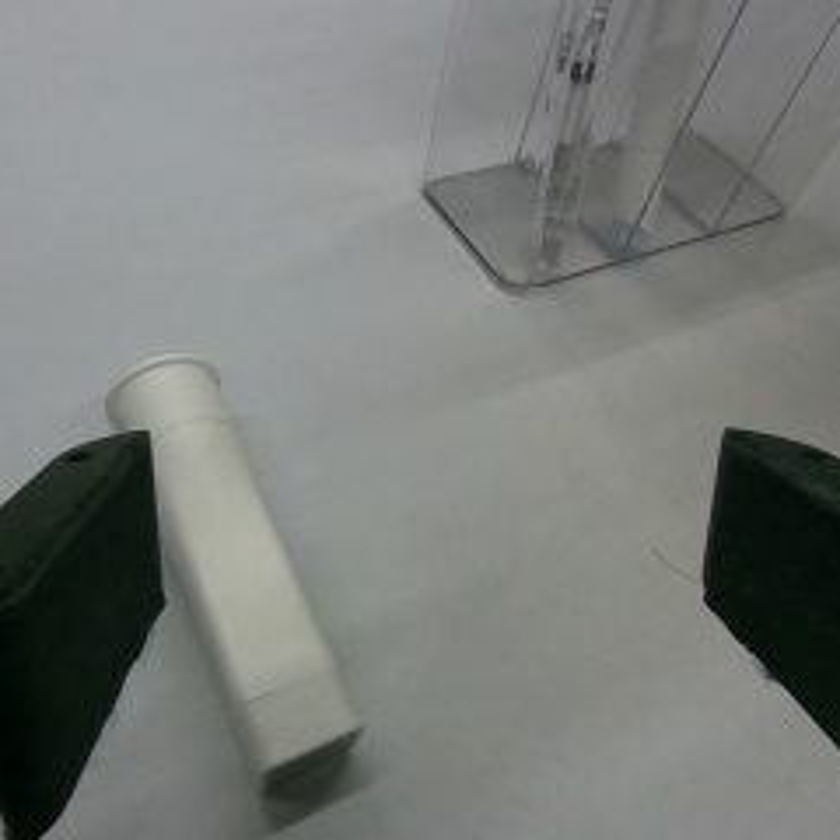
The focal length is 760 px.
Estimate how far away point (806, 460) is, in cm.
8.3
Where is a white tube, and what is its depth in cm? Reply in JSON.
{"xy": [295, 715], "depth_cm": 13.0}
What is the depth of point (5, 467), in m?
0.18
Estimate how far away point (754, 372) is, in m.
0.22
